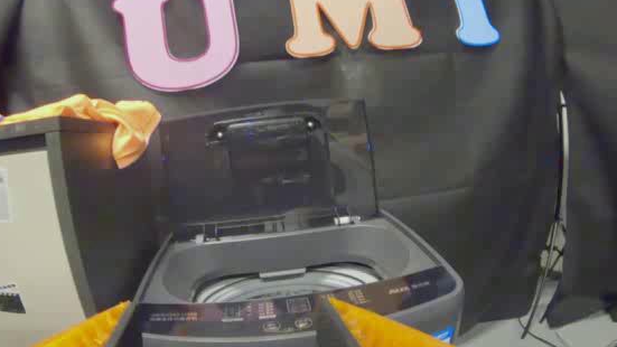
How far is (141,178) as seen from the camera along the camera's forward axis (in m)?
0.507

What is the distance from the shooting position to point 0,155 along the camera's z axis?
24.6 cm

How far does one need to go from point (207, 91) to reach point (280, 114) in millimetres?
322

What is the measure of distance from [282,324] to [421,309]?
0.449ft

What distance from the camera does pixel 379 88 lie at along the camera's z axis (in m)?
0.909

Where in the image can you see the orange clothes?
(9, 120)

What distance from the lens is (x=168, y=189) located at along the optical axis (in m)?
0.592

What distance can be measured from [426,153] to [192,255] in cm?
68.8

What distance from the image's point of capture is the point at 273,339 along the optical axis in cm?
30.4

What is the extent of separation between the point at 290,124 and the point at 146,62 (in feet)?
1.497

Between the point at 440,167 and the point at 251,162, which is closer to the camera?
the point at 251,162

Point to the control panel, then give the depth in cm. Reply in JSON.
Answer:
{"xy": [290, 312], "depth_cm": 35.0}

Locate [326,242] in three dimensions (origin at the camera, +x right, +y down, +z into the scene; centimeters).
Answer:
(3.2, 12.9, 59.5)

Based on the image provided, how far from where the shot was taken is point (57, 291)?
0.277 metres

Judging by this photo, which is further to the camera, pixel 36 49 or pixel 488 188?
pixel 488 188

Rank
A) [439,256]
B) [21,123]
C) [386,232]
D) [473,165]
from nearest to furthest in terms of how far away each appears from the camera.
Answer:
1. [21,123]
2. [439,256]
3. [386,232]
4. [473,165]

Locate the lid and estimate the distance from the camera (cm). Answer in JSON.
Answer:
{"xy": [269, 171], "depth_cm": 60.9}

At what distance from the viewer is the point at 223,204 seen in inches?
23.94

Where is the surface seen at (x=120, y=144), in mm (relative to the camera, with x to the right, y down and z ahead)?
(-228, -39, 405)

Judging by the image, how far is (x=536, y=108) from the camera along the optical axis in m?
1.027
